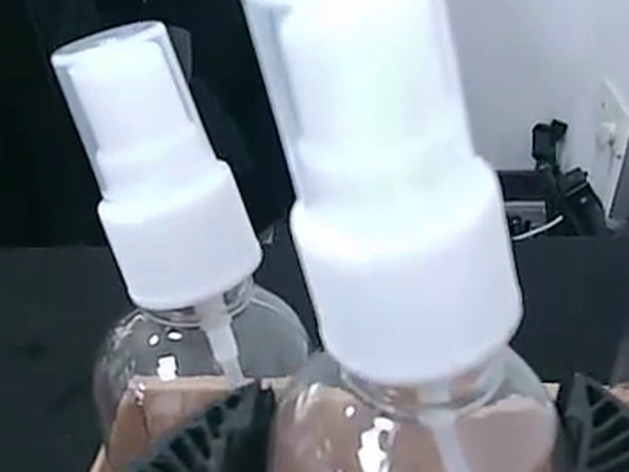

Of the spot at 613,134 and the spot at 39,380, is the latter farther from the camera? No.
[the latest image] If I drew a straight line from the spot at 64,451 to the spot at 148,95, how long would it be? 14.7 centimetres.
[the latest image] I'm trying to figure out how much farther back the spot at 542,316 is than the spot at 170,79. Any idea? 15.9 centimetres.
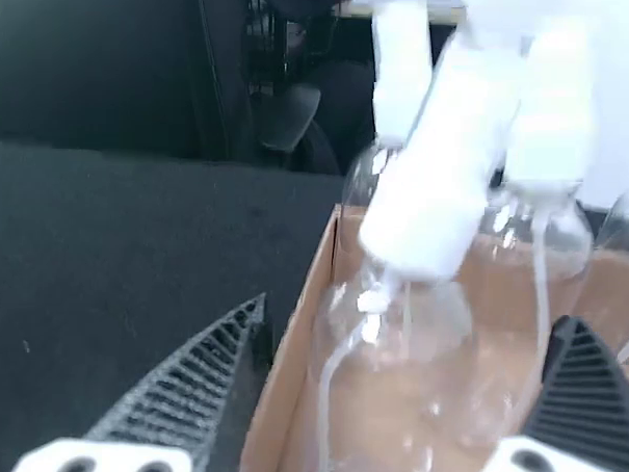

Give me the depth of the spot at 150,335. 21.6 centimetres.
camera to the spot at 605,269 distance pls 19.8 centimetres.
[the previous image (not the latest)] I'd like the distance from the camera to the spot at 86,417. 24.8 centimetres.
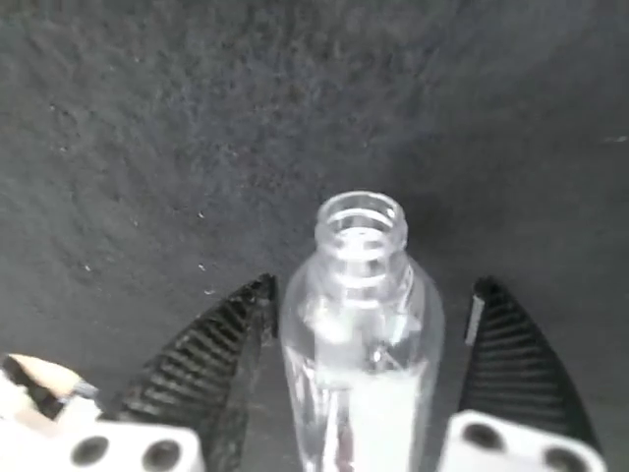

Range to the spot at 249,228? 13.6 centimetres.
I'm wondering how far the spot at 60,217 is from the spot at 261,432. 13.3 centimetres.
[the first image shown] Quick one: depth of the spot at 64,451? 23.7 centimetres.
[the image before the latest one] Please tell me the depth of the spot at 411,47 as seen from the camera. 15.7 centimetres.
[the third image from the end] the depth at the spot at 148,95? 12.7 centimetres.
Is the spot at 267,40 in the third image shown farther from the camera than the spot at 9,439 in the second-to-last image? No.
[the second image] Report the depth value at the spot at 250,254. 26.4 centimetres.
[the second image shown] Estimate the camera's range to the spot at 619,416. 8.3 centimetres.
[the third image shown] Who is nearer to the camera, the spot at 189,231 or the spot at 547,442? The spot at 547,442.
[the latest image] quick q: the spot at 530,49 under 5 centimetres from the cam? No.
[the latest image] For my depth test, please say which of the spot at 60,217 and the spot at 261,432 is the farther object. The spot at 261,432.
